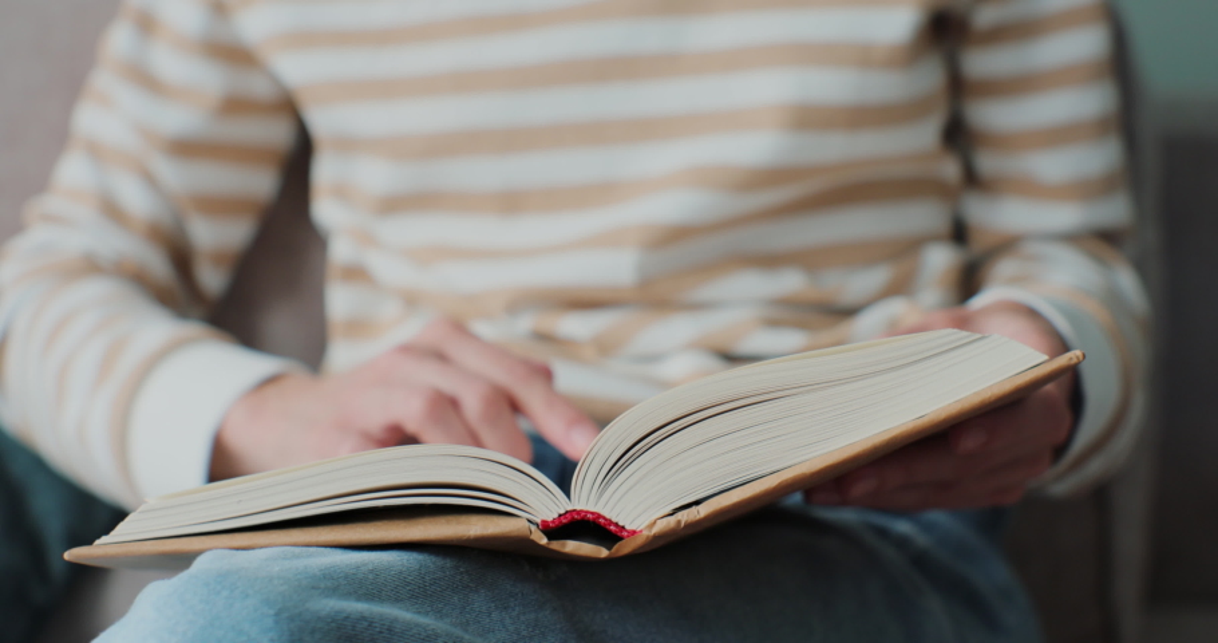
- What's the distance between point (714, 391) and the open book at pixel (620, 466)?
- Approximately 1.3 in.
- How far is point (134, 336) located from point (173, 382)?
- Approximately 1.6 in.
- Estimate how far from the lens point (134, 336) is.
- Approximately 21.6 in.
